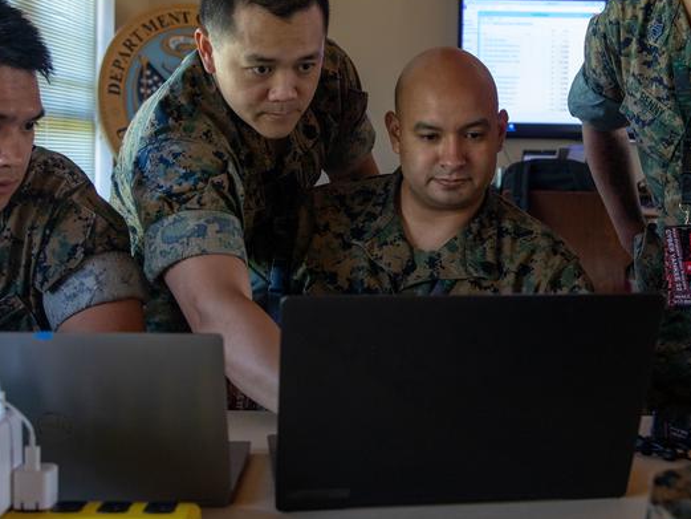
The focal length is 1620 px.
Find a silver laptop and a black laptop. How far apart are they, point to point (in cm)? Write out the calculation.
Silver laptop: pixel (84, 409), depth ≈ 155.4 cm
Black laptop: pixel (460, 398), depth ≈ 156.3 cm
Difference in the image plane ≈ 36.2 cm
Depth difference = 156.3 − 155.4 = 0.9 cm
Straight-line distance = √(difference in the image plane² + depth difference²) = √(36.2² + 0.9²) = 36.2 cm
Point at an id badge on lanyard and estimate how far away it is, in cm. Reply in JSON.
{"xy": [686, 234], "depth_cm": 231.1}
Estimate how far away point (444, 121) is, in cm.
226.9
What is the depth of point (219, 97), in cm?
228.5
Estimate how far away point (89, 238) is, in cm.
218.1
